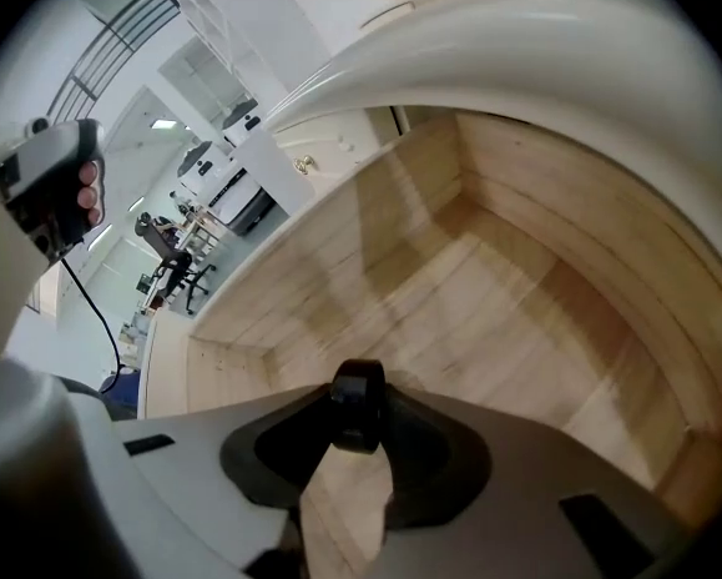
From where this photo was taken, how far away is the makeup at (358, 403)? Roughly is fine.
0.09 m
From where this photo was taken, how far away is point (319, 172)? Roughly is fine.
0.28 m
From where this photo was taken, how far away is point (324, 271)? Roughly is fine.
0.13 m
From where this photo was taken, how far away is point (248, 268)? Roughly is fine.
0.10 m
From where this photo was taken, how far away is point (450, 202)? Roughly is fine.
0.14 m
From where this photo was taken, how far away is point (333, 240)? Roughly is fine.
0.12 m
